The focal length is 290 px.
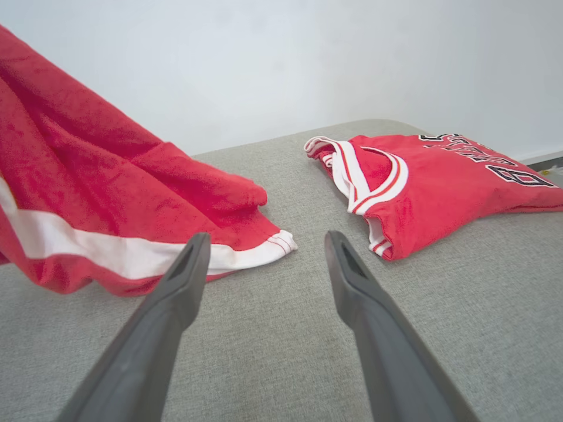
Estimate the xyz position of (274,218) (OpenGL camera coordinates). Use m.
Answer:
(-0.006, -0.007, -0.280)

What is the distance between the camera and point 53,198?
186mm

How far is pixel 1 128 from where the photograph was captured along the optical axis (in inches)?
6.41

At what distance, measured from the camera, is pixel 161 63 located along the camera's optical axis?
570mm

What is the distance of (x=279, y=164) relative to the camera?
0.38 m

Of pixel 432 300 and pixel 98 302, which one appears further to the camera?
pixel 98 302

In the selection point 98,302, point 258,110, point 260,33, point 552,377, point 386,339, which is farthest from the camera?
point 258,110

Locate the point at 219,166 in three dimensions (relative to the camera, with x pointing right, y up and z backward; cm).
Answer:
(-8.8, 6.2, -40.7)

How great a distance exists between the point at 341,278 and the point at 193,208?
0.18 metres

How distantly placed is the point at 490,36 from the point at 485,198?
65.2 centimetres

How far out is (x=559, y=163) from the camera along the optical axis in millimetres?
860

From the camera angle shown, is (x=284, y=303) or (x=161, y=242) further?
(x=161, y=242)

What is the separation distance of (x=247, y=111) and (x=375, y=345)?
0.64 m

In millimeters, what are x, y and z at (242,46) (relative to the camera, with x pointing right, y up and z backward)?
(-77, 325, -585)

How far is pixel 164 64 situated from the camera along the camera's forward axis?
0.57m

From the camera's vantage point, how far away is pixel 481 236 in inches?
9.22

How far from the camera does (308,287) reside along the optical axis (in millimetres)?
212

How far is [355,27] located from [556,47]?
0.54m

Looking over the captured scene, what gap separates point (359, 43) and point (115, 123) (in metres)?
0.59

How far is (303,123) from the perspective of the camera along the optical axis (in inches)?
26.78

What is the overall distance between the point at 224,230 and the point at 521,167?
0.30 m

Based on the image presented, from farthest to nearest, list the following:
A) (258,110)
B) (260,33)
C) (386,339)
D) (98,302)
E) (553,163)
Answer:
(553,163)
(258,110)
(260,33)
(98,302)
(386,339)

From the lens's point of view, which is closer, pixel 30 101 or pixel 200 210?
pixel 30 101
